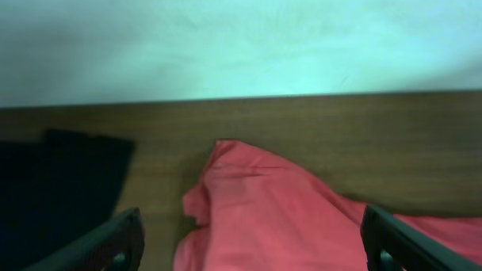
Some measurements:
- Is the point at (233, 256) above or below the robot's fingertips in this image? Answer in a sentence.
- The point at (233, 256) appears below the robot's fingertips in the image.
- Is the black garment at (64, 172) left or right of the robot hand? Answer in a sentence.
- To grasp the black garment at (64, 172), the jaws have to slide left.
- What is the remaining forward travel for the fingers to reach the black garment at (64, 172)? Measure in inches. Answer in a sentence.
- Along where the gripper points, the separation between its tips and the black garment at (64, 172) is 7.5 in.
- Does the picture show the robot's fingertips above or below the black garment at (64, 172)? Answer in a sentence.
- The robot's fingertips appear below the black garment at (64, 172) in the picture.
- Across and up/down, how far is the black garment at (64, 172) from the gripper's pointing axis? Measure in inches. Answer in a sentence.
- The alignment correction needed for the black garment at (64, 172) in the tool frame is 9.3 in to the left and 4.6 in down.
